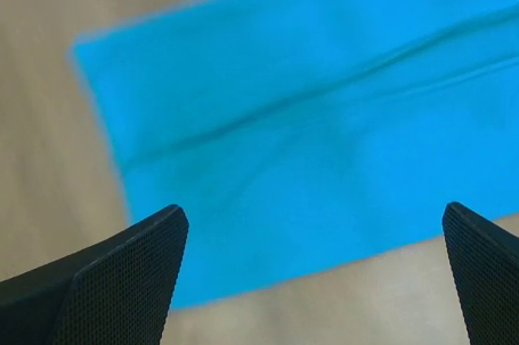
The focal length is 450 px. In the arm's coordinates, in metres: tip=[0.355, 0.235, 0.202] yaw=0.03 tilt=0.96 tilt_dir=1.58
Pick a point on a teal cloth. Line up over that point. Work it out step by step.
Teal cloth: pixel (489, 58)
Going straight down, the gripper lands at: (317, 204)
Gap right in the picture ≈ 0.131 m
Gap up in the picture ≈ 0.108 m
Picture right, in the arm's axes = (cos(yaw), sin(yaw)) = (cos(0.03), sin(0.03)) = (1.000, 0.030)
Picture up, in the arm's axes = (-sin(yaw), cos(yaw)) = (-0.030, 1.000)
Move = gap right * picture right + gap up * picture up = 0.131 * (1.000, 0.030) + 0.108 * (-0.030, 1.000) = (0.128, 0.112) m
Goal = tip + move = (0.355, 0.235) + (0.128, 0.112) = (0.483, 0.347) m
Length of the move = sqrt(0.128^2 + 0.112^2) = 0.170 m
Lined up before the move (within 0.02 m)? 0.170 >= 0.02, so no
